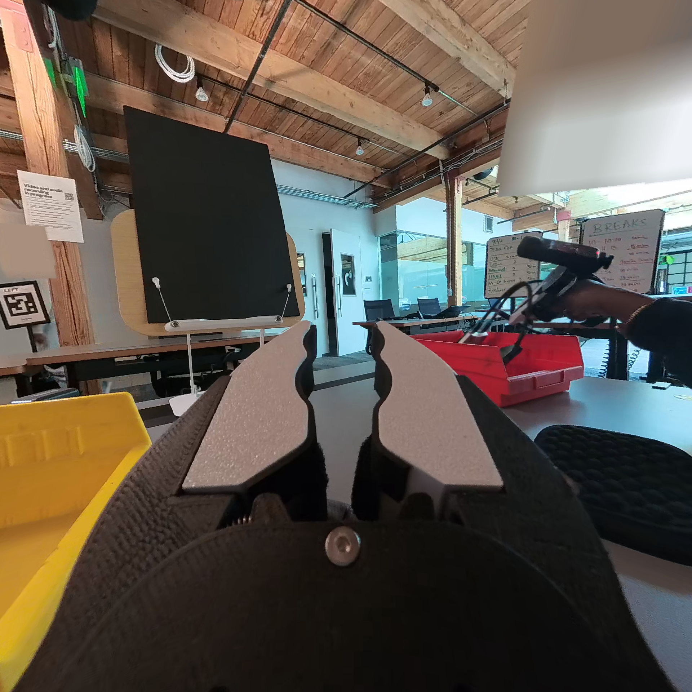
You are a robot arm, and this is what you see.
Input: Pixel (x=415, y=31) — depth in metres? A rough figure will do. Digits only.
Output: 2.7
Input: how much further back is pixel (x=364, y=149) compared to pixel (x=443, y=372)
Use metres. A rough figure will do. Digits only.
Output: 4.3
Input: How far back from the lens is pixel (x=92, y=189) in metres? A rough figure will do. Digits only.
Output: 4.4
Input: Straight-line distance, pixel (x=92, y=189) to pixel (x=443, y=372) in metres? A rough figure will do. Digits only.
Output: 6.3
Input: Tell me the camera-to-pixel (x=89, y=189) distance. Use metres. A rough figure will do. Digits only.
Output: 4.4
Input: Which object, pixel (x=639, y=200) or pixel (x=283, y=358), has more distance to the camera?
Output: pixel (x=639, y=200)
